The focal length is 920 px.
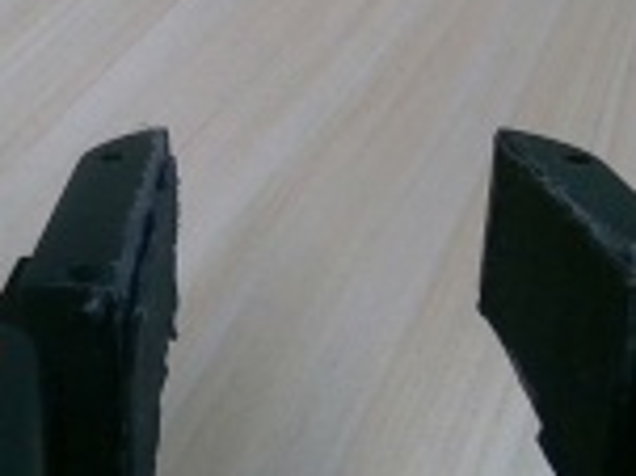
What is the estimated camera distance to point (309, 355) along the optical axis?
0.576 ft

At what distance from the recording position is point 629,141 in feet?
0.77

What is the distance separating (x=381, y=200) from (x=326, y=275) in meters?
0.02

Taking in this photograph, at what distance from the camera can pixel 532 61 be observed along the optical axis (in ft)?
0.79

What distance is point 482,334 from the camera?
0.19m

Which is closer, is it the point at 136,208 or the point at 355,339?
the point at 136,208

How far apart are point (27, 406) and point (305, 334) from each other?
0.12 metres

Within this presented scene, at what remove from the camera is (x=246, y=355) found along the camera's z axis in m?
0.17

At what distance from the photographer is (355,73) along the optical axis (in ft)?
0.72

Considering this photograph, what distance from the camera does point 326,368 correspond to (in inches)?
6.89

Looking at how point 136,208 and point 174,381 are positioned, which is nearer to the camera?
point 136,208

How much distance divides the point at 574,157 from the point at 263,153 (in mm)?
108

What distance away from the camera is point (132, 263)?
0.08 metres

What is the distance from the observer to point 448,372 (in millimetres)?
182

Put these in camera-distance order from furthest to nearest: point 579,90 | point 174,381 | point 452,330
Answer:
point 579,90, point 452,330, point 174,381

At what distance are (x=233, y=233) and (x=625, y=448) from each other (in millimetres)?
115

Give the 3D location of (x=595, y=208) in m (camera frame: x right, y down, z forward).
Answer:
(0.026, -0.003, 0.087)

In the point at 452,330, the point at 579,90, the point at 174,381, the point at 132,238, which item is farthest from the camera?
the point at 579,90

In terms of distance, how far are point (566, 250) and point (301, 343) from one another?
9.4 cm

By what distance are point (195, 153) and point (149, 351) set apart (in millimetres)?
112

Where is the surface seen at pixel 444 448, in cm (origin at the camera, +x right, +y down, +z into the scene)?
(2.3, 3.8, 17.4)

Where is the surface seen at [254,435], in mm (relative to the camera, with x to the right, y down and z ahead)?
(-11, 34, 164)
